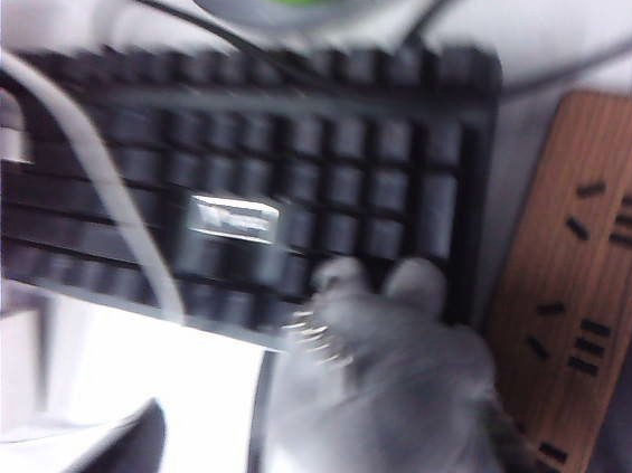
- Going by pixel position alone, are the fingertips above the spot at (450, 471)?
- Yes.
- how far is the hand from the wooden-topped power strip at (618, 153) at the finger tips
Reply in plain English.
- Close to 5.0 inches.
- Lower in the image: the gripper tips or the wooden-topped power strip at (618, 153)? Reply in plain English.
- The gripper tips are lower in the image.
